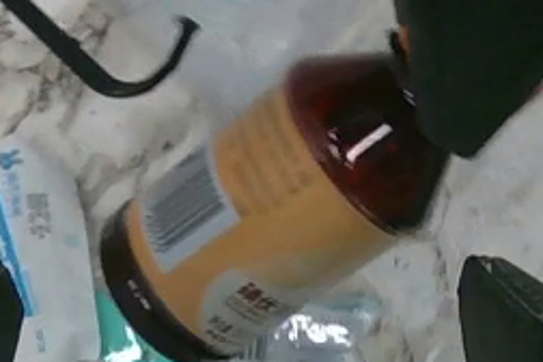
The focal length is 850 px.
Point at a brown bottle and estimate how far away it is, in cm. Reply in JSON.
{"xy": [309, 184], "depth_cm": 16.4}
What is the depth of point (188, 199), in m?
0.177
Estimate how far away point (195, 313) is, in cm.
17.9
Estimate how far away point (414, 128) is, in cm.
16.6
